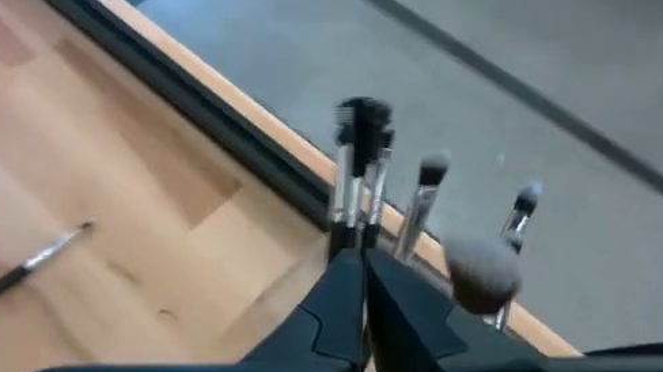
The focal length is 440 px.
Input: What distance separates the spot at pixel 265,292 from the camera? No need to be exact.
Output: That's 10 inches.
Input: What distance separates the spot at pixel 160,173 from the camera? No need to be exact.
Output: That's 11 inches.
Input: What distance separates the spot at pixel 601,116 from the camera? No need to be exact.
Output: That's 58 inches.
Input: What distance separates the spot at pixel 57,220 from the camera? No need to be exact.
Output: That's 10 inches.
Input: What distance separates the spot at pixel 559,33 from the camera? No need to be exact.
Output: That's 64 inches.
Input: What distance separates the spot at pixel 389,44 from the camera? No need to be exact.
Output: That's 59 inches.
